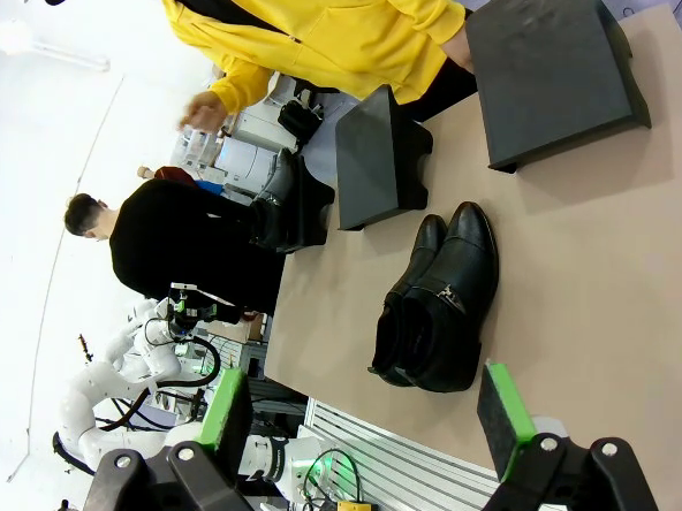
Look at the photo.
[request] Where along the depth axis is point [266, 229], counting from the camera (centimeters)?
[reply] It's about 108 centimeters away.
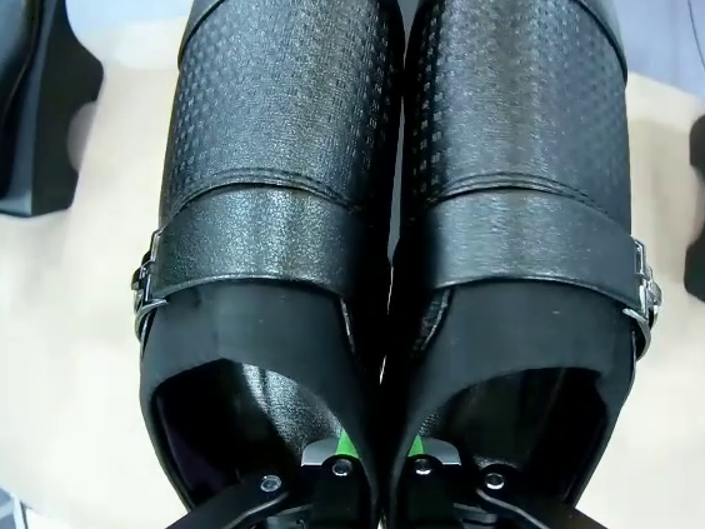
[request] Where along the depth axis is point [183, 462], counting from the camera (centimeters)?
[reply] It's about 11 centimeters away.
